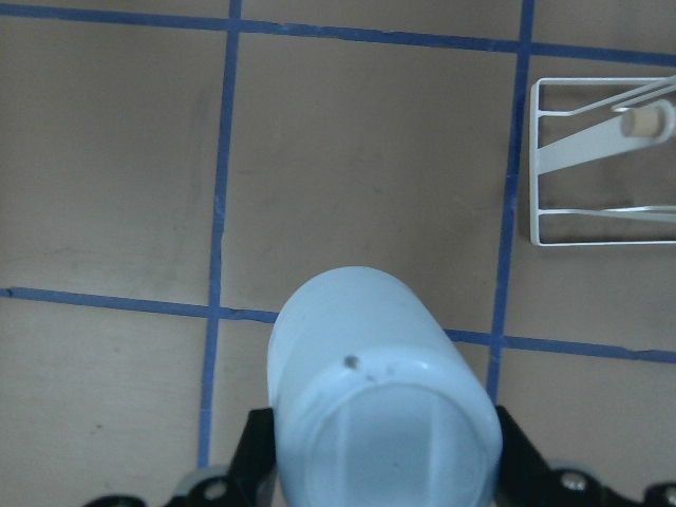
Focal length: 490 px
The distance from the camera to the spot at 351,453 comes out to 4.8 in.
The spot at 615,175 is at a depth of 15.5 in.
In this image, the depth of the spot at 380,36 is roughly 15.7 in.
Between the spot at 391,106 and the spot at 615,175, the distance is 7.4 in.
